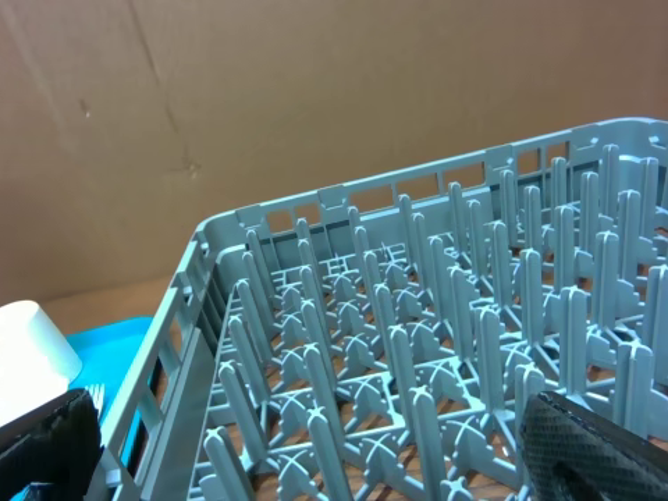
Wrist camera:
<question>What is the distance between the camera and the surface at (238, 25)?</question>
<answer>The camera is 50.2 cm from the surface at (238, 25).</answer>
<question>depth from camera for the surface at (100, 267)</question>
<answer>Somewhere near 63.4 cm.</answer>
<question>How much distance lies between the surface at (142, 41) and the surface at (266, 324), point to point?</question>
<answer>Somewhere around 35.3 cm.</answer>
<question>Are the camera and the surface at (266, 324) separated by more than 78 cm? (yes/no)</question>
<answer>No</answer>
